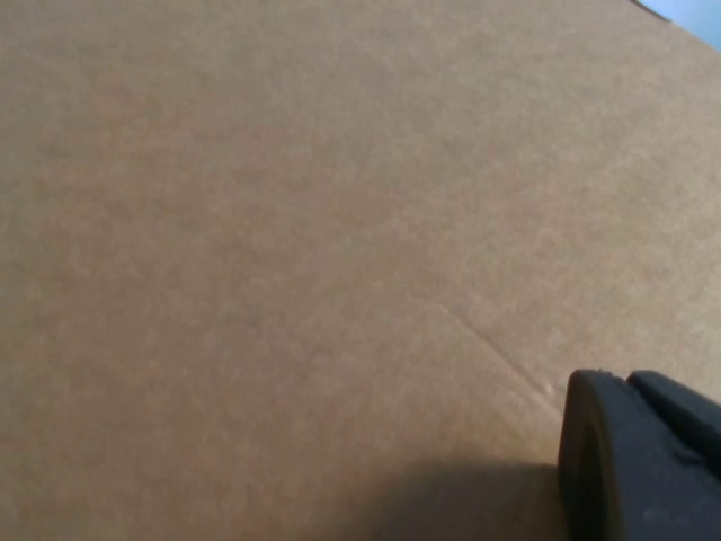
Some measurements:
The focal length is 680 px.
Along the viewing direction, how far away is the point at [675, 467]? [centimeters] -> 8.3 centimeters
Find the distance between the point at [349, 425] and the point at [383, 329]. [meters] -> 0.021 meters
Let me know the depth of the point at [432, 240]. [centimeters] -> 14.6 centimeters
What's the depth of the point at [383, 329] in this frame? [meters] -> 0.131 meters
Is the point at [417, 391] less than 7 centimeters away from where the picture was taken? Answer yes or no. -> No
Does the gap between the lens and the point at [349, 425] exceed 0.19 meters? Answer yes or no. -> No
